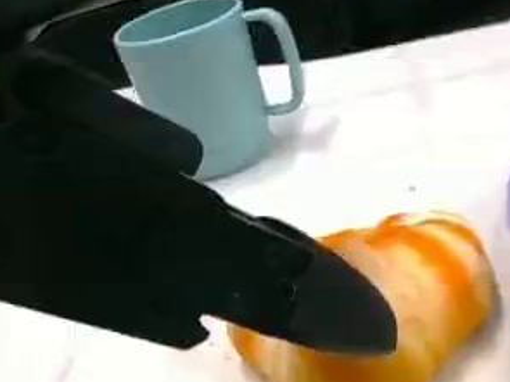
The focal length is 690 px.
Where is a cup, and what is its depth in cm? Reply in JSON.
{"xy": [185, 52], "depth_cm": 37.7}
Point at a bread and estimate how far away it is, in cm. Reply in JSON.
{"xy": [424, 260], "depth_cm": 24.9}
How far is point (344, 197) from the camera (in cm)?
36.4
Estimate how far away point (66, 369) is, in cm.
29.6
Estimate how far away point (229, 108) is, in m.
0.400
